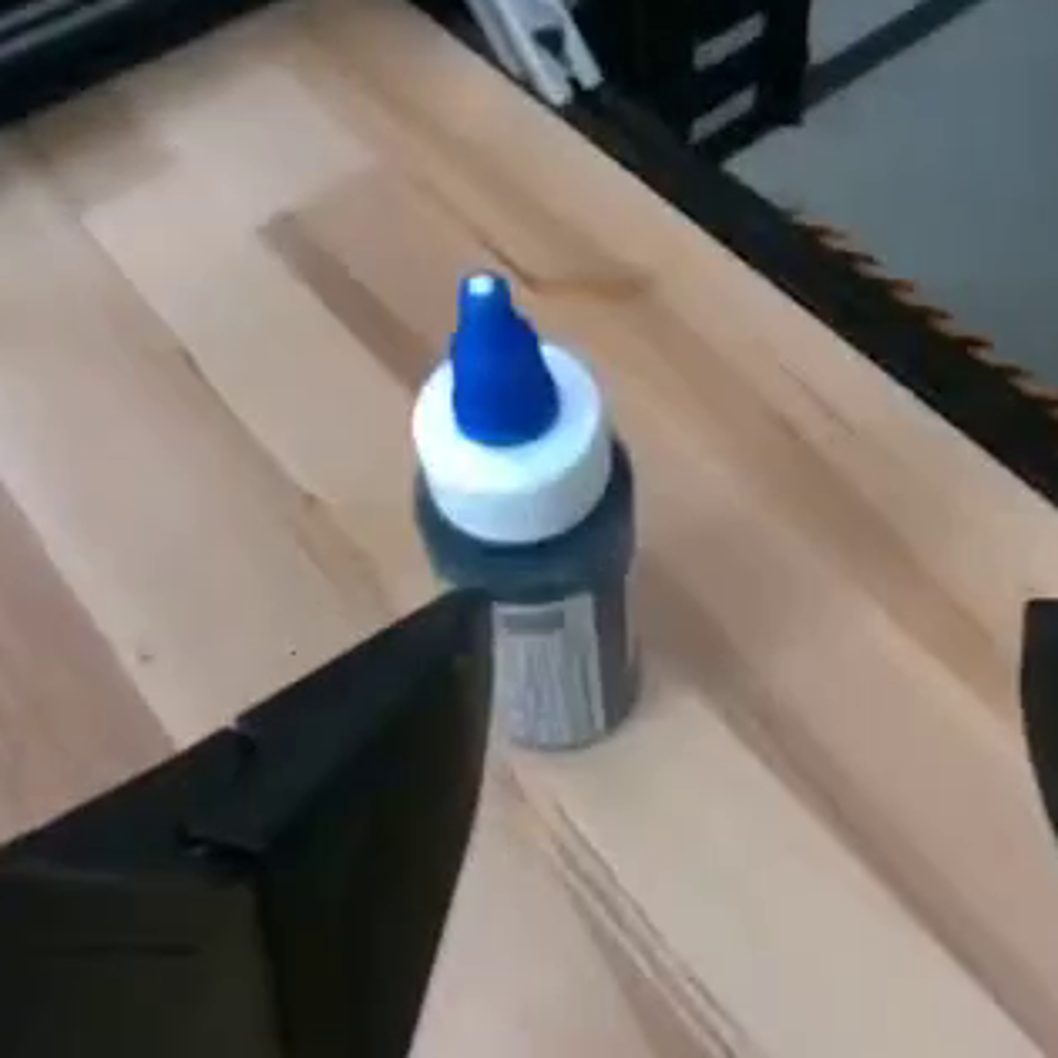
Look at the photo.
(1) Would the blue cap at [495, 354] be too wide to fit between fingers spread 2.3 centimeters apart? Answer yes or no.
Solution: No
(2) To move the small bottle at [525, 475] onto the spot where the blue cap at [495, 354] is, which way and how far in camera left/right, up/down and forward/back?
Solution: 0.3 centimeters to the left, 1.6 centimeters up, 1.0 centimeters back
